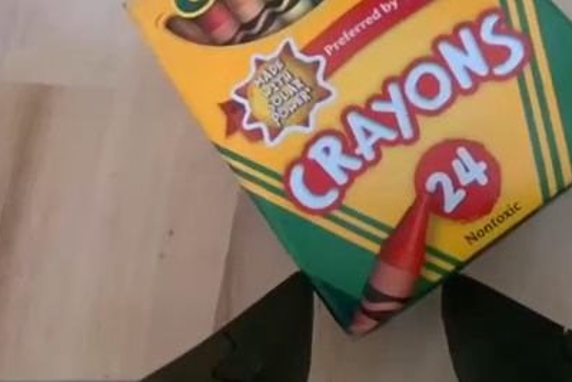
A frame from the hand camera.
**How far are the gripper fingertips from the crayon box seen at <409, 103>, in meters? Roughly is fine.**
0.04

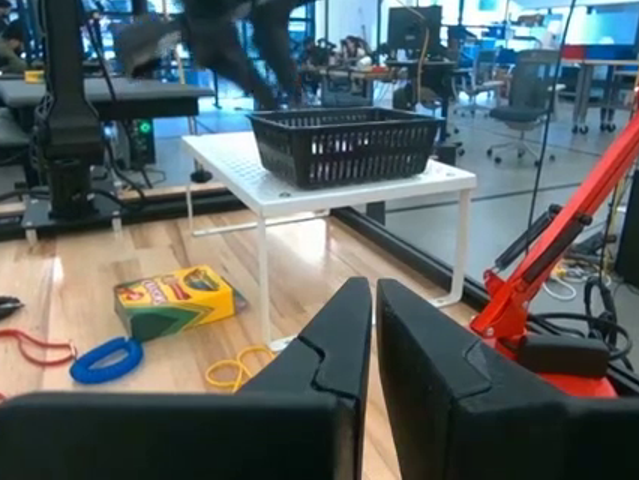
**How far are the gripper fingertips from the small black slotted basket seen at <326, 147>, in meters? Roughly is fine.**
0.28

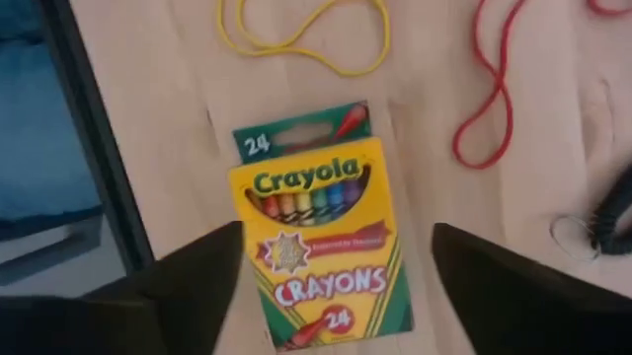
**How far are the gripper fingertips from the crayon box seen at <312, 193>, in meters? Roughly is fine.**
0.04

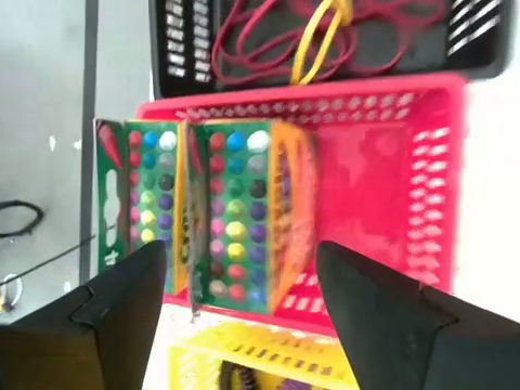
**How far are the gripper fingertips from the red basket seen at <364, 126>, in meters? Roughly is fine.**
0.13

